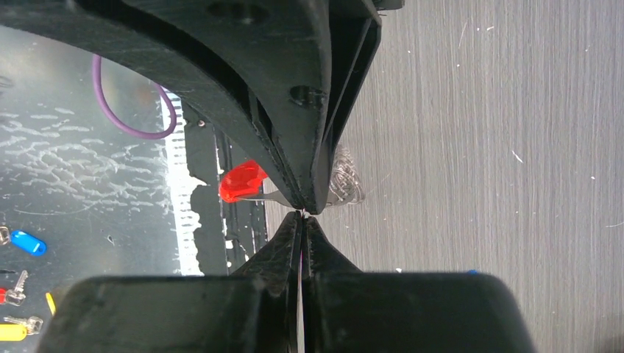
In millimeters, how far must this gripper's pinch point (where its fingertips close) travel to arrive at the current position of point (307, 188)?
35

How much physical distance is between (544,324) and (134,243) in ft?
2.092

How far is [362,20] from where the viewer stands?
90 millimetres

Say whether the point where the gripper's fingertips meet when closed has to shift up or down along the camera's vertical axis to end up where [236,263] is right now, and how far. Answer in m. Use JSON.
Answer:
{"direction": "down", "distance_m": 0.103}

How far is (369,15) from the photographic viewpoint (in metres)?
0.085

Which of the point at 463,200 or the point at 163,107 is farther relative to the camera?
the point at 463,200

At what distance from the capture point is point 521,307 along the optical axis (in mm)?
492

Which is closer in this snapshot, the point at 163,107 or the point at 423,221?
the point at 163,107

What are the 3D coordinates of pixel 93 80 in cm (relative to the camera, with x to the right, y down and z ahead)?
(-28.8, -13.4, 42.2)

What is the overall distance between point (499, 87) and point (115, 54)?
1.671 feet

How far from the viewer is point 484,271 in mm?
482

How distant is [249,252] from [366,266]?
17.2 cm

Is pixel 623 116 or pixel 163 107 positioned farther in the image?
pixel 623 116

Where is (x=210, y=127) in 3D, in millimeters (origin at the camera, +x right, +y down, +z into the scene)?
(-133, -72, 434)

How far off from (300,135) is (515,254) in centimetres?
52.3

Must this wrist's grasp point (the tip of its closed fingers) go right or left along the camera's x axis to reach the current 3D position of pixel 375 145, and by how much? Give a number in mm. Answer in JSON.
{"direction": "right", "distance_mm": 99}

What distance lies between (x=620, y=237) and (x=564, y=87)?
25.1 centimetres

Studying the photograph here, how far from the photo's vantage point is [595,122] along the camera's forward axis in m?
0.461

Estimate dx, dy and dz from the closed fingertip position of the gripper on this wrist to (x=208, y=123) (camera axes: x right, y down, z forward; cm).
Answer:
(-13.3, -9.5, 28.4)

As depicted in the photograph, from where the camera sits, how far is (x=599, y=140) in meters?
0.465

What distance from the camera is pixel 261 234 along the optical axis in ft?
1.505

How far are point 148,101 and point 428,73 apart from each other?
387 mm

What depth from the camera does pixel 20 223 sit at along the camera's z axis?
1.437ft

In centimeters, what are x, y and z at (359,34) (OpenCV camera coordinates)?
(1.5, -4.4, 9.5)

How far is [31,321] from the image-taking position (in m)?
0.454
